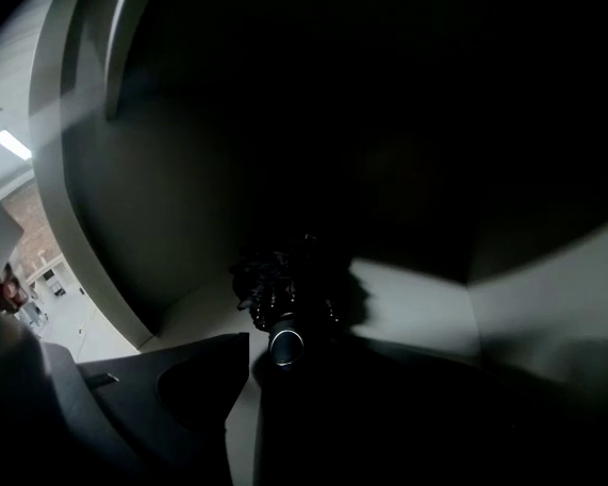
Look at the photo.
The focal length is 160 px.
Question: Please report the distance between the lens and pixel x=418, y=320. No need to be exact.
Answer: about 134 mm

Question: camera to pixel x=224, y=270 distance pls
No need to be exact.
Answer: about 191 mm

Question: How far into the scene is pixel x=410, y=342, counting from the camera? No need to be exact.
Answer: about 115 mm

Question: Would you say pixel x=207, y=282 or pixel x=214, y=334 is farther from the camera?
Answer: pixel x=207, y=282

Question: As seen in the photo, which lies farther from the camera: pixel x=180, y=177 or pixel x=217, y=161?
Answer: pixel x=217, y=161

